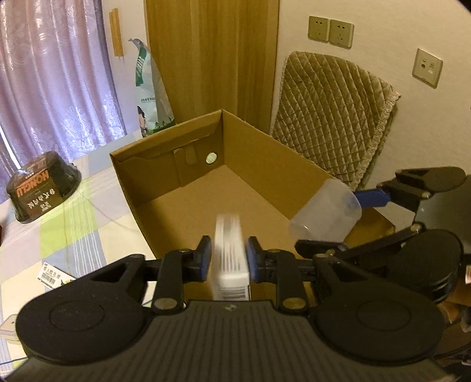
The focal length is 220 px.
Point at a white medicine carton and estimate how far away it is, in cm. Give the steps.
Pixel: (230, 253)
Opposite edges: (211, 257), (246, 257)
Size in the image = 246 - 211 = 35 px
Real size ≈ 2.0 cm
Distance from the camera = focal length * real size / size in the image = 220 * 2.0 / 35 = 12.6 cm
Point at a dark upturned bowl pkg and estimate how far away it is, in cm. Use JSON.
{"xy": [41, 188], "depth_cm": 34.2}
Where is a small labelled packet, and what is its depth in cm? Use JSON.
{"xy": [53, 275], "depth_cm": 24.5}
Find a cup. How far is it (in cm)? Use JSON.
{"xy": [325, 212], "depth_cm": 18.0}
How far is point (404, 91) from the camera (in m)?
0.435
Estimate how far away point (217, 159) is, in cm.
44.2
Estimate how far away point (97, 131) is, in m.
1.211
